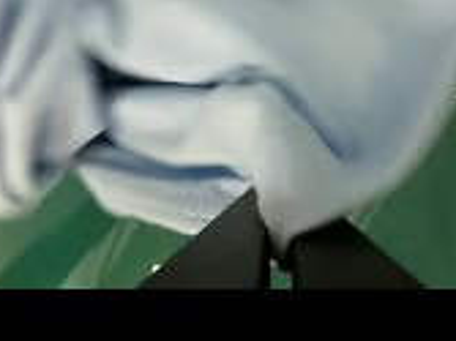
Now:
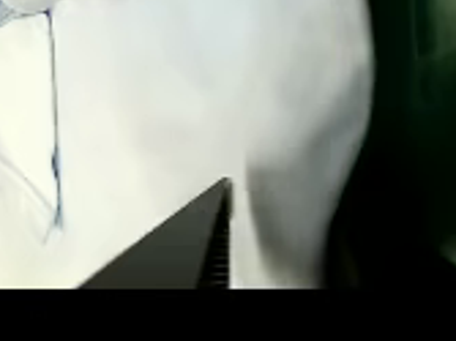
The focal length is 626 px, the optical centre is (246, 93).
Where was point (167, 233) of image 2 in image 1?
on the gripper
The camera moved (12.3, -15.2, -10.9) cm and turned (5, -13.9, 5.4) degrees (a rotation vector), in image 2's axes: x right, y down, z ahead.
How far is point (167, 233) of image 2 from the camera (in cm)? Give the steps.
In image 1: it moves with the camera, so can't triangulate
Depth by eye: about 15.4 cm
